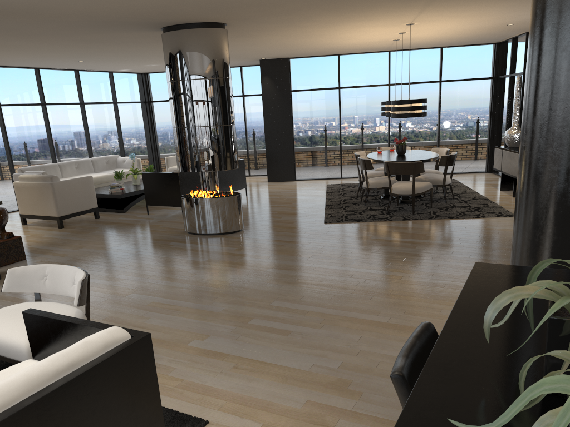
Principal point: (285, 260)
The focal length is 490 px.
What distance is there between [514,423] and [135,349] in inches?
61.4

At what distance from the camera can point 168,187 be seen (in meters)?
8.25

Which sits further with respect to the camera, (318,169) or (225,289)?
(318,169)

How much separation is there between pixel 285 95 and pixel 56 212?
5707 millimetres

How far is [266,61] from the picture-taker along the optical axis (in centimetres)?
1093

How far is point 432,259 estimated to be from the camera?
17.4 feet

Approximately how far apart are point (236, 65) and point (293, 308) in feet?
30.7

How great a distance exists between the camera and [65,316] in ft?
7.76

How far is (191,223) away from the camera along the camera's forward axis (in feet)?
22.9

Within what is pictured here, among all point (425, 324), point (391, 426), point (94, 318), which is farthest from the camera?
point (94, 318)

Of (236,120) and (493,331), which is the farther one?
(236,120)

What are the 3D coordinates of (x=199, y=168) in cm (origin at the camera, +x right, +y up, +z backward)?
(-116, 125, -666)

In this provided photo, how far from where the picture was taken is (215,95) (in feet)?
20.9

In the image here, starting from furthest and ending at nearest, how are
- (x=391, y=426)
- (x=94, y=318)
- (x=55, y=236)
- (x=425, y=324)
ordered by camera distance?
(x=55, y=236) → (x=94, y=318) → (x=391, y=426) → (x=425, y=324)

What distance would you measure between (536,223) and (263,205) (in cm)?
661

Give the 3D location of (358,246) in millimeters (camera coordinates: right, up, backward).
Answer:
(892, 177, -5986)

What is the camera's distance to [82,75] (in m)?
11.0

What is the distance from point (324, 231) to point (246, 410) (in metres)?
4.25

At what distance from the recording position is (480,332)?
1.25 m

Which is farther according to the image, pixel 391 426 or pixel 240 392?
pixel 240 392

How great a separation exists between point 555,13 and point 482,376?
200 centimetres

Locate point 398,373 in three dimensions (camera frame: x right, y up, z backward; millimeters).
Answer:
(297, -296, -1288)

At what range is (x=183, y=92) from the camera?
640 centimetres
